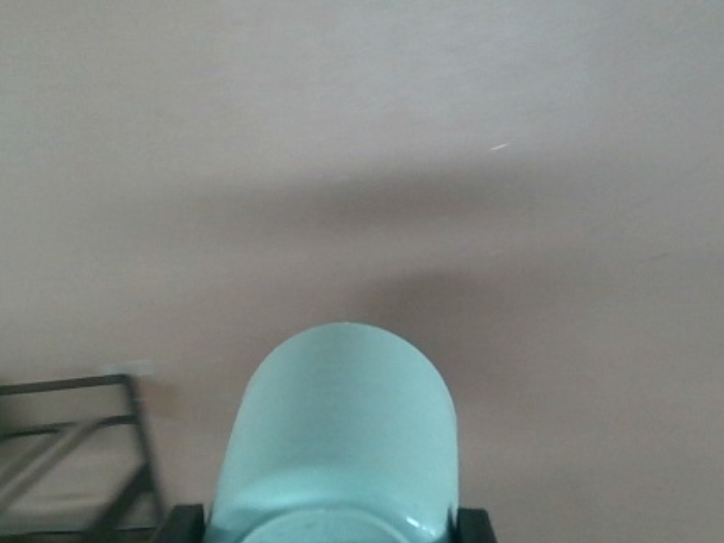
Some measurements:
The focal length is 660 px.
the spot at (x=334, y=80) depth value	35.6 centimeters
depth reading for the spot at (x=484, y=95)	35.2 centimeters
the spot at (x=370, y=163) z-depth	36.5 centimeters
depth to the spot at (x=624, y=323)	37.5 centimeters
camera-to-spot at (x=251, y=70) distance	35.8 centimeters
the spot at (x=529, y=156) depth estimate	35.8 centimeters
